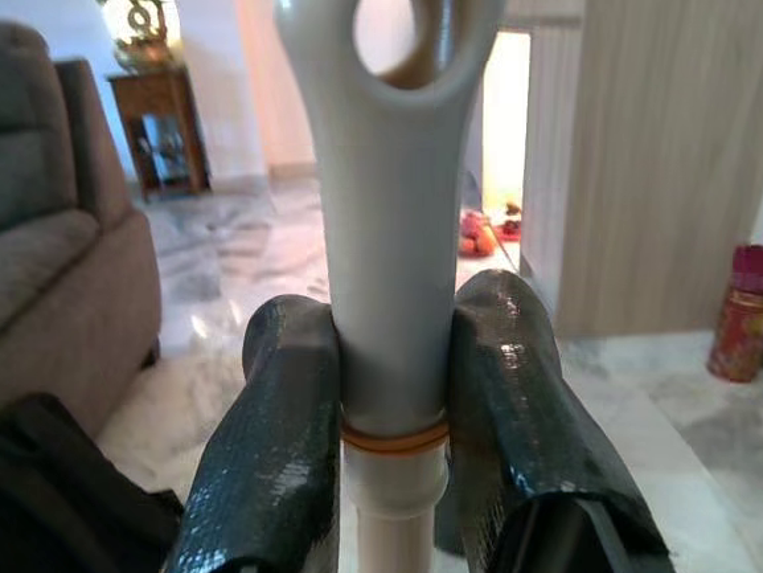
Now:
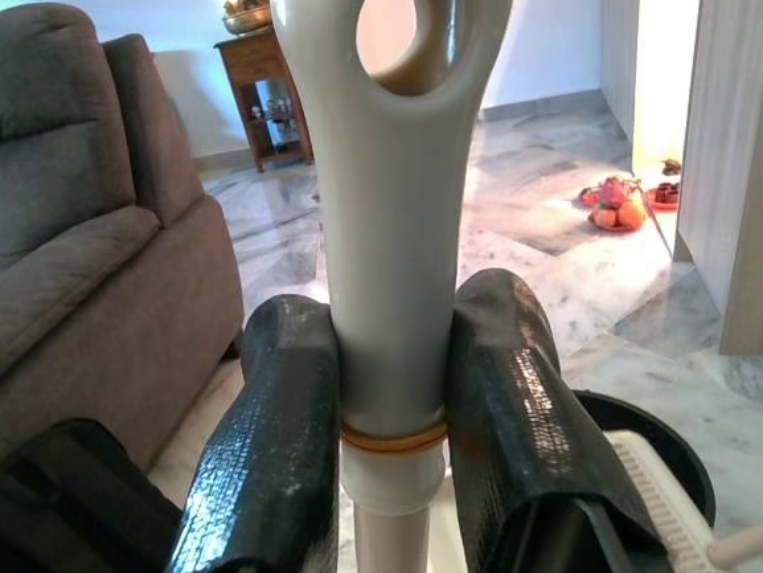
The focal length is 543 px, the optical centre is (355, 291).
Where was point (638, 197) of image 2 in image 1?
[489, 230]
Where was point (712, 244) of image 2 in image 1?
[546, 258]
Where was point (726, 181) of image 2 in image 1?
[554, 211]
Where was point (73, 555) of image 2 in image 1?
[49, 511]
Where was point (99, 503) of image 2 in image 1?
[69, 467]
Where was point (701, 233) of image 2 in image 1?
[538, 252]
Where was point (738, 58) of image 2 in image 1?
[556, 125]
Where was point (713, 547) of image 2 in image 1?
hidden
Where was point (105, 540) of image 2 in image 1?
[75, 500]
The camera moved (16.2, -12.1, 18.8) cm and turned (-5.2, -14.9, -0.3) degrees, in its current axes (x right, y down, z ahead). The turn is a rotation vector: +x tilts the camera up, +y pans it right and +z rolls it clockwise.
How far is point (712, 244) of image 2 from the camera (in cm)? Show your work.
Same point in image 1: (546, 258)
Lens distortion: small
Without the rotation = (546, 258) rotated by (5.2, 14.9, 0.3) degrees = (729, 201)
Shift in y = 201 - 244 = -43 px
Pixels from centre = 201 - 291 = -90 px
Depth = (focal length * move down - pixels from centre * move ahead) / shift = (543 * (-12.1) - (-90) * 18.8) / (-43) = (-6570.3 - (-1692)) / (-43) = -4878.3 / (-43) = 113.4 cm
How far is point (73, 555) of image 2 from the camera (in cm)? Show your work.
Same point in image 1: (49, 511)
Lens distortion: small
Without the rotation = (49, 511) rotated by (5.2, 14.9, 0.3) degrees = (220, 436)
Shift in x = 220 - 73 = 147 px
Pixels from centre = 220 - 355 = -135 px
Depth = (focal length * move right - pixels from centre * move ahead) / shift = (543 * 16.2 - (-135) * 18.8) / 147 = (8796.6 - (-2538)) / 147 = 11334.6 / 147 = 77.1 cm
